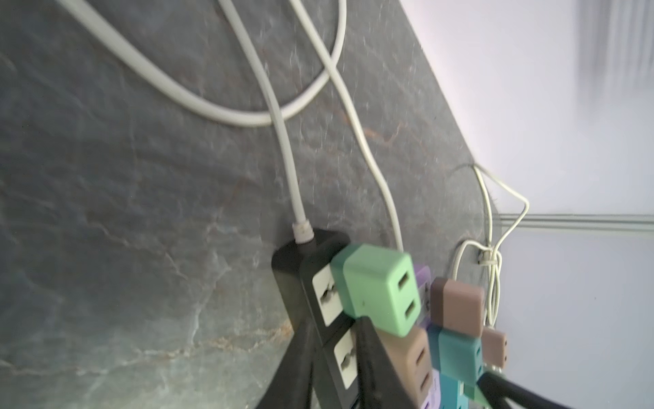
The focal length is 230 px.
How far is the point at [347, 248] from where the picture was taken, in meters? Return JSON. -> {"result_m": 0.152}
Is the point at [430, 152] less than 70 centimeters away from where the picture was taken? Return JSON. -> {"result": true}
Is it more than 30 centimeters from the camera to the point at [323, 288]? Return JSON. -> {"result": false}
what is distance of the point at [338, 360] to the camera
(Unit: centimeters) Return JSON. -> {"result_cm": 15.4}
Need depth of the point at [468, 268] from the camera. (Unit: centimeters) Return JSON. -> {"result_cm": 45.8}
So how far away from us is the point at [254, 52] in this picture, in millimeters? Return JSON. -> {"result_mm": 151}
